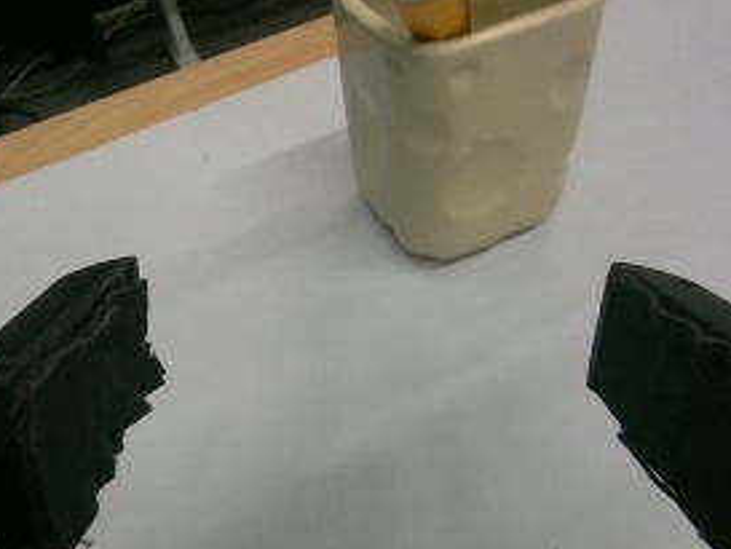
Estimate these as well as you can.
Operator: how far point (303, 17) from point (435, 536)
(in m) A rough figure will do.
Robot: 1.80
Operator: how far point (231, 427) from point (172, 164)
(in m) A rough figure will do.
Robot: 0.18
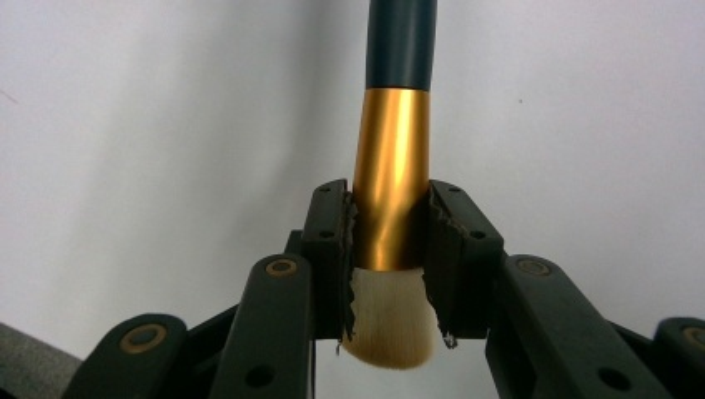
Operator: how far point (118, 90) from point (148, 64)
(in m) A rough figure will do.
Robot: 0.02
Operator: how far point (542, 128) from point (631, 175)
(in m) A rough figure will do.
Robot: 0.04
